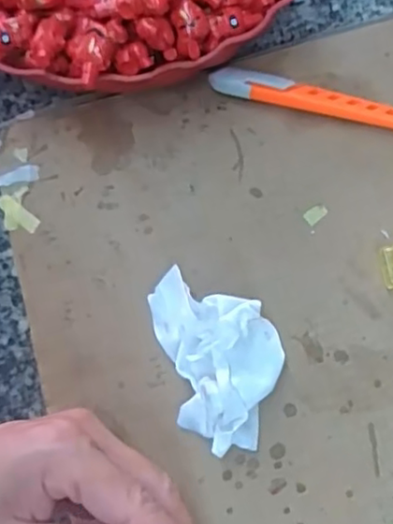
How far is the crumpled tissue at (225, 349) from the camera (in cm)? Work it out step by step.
Endpoints: (174, 264), (224, 456)
True size ≈ 9.5 cm
Apparent size = √((224 - 174)² + (456 - 264)²) = 198 px
Focal length ≈ 640 px
Distance from the camera = focal length · true size / apparent size = 640 · 9.5 / 198 = 30.7 cm
